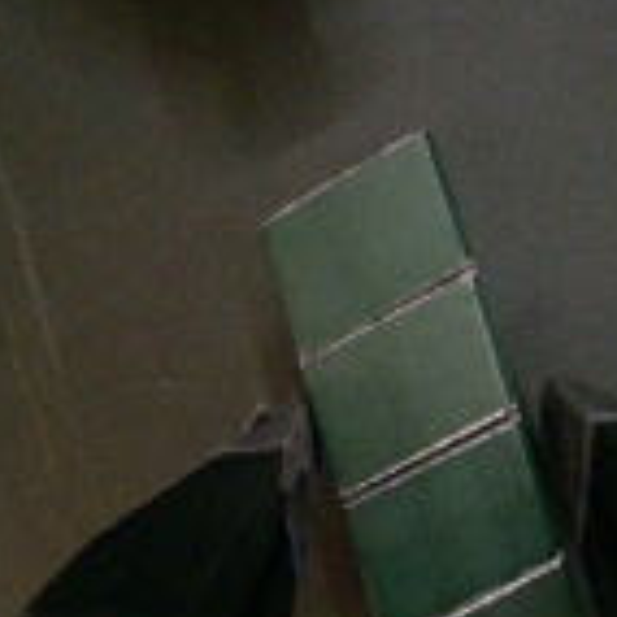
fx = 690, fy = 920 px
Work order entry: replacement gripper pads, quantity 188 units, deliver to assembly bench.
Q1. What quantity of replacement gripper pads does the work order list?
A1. The work order lists 188 units of replacement gripper pads.

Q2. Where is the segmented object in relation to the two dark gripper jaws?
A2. The segmented object is between the two gripper jaws.

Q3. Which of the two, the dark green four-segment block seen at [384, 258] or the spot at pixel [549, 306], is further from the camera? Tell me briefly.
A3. Probably the spot at pixel [549, 306].

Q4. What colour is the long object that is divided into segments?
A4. Dark green

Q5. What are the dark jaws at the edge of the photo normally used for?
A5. Gripping and holding objects

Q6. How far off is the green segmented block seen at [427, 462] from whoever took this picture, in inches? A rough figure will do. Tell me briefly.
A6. Around 5 inches.

